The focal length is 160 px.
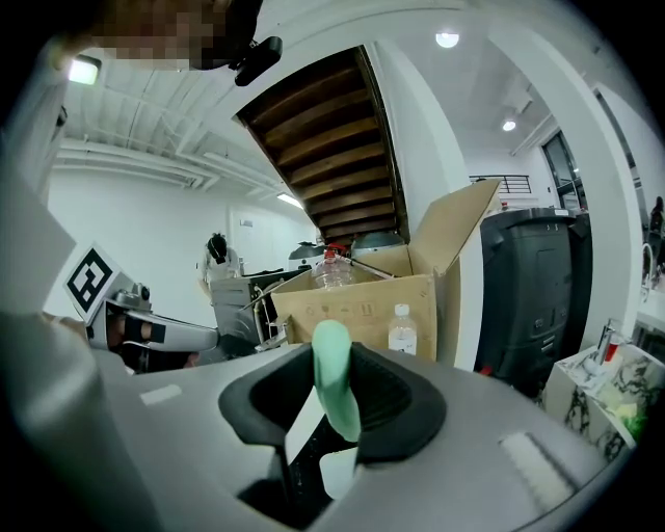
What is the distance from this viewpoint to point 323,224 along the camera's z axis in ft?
7.94

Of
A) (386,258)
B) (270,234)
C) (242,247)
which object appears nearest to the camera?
(386,258)

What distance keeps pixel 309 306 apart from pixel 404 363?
427 mm

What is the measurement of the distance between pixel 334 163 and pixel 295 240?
2.55 metres

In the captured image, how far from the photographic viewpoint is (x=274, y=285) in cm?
94.0

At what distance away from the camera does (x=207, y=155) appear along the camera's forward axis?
4.333 feet

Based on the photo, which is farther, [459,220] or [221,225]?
[221,225]

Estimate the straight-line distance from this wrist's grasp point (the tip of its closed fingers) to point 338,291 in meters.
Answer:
0.31

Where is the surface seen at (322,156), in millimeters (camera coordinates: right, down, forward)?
(-106, -1236, 1564)

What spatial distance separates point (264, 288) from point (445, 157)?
1.10 meters

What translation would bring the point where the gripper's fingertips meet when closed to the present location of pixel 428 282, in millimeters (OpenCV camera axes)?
(223, -16, 212)

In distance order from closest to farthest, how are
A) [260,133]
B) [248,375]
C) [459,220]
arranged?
[248,375]
[459,220]
[260,133]

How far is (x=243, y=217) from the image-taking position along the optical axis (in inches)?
102.13

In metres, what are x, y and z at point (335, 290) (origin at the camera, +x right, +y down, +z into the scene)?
(0.008, 0.067, 0.419)

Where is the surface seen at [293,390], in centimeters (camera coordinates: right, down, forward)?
(-2.2, 7.3, 7.6)

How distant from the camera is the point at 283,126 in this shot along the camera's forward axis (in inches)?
49.56

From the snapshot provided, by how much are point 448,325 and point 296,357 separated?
79.6cm

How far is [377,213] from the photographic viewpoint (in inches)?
81.57

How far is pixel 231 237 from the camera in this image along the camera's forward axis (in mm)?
2361

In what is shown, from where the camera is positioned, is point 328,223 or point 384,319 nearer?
point 384,319

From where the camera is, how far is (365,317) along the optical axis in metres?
0.40

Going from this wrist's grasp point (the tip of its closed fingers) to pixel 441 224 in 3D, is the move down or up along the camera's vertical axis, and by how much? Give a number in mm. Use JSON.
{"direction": "up", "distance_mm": 185}

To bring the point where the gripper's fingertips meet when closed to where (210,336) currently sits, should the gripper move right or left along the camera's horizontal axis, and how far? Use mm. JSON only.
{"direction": "left", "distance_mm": 129}

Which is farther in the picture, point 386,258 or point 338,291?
point 386,258

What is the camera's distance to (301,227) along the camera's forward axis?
161.61 inches

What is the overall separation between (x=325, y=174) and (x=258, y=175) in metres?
1.17

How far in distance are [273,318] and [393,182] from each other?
1.83 meters
